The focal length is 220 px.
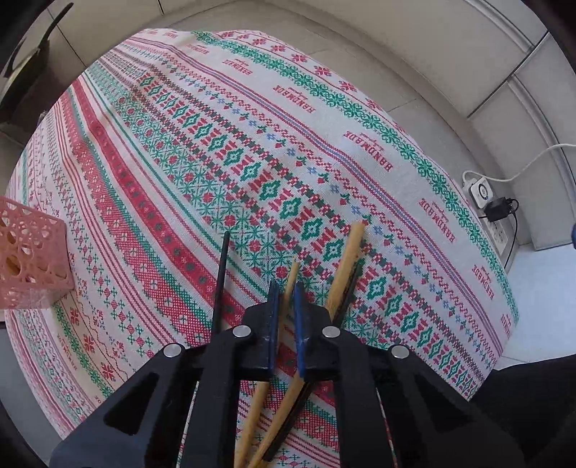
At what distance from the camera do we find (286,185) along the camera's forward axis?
5.26 inches

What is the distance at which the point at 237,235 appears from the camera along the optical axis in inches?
5.01

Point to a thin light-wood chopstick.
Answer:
[289,284]

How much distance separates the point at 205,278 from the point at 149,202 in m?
0.067

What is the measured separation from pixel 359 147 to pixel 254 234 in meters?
0.090

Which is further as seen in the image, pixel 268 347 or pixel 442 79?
pixel 442 79

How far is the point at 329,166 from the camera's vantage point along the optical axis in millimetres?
135

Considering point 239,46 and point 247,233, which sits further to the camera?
point 239,46

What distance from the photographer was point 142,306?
0.383ft

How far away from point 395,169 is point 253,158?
0.096 metres

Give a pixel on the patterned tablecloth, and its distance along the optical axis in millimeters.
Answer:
(215, 143), 138 millimeters

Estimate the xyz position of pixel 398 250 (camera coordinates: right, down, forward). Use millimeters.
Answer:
(69, 9, 128)

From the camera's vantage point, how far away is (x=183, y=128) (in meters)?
0.140

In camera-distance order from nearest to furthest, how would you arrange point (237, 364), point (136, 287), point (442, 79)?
point (237, 364), point (136, 287), point (442, 79)

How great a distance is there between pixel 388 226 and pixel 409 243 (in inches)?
0.72

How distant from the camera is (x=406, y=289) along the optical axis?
12.3 centimetres

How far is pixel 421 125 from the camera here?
0.453 meters

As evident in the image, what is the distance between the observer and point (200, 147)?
137 millimetres

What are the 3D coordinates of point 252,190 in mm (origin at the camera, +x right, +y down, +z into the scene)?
(-22, -27, 132)

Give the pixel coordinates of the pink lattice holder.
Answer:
[28, 255]
